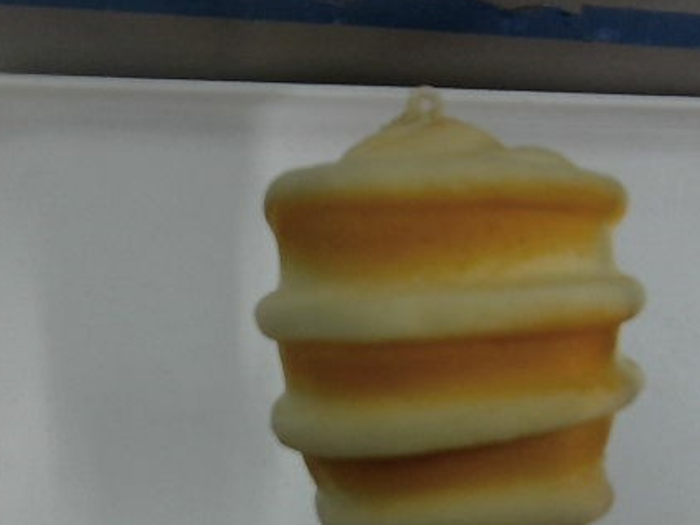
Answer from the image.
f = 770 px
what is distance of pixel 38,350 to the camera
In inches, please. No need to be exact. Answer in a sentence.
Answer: Measured from the camera, pixel 38,350 is 9 inches away.
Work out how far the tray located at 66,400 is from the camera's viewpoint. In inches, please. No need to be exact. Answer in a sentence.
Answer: From where the picture was taken, the tray located at 66,400 is about 9 inches away.
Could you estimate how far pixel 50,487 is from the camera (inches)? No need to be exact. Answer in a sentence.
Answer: The depth of pixel 50,487 is 10 inches.
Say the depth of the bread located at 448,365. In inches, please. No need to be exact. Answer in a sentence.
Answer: The bread located at 448,365 sits 4 inches from the camera.
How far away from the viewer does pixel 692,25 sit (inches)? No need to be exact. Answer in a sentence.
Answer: Pixel 692,25 lies at roughly 9 inches from the camera.
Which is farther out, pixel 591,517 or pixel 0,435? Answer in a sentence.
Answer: Comparing pixel 0,435 and pixel 591,517, the more distant object is pixel 0,435.
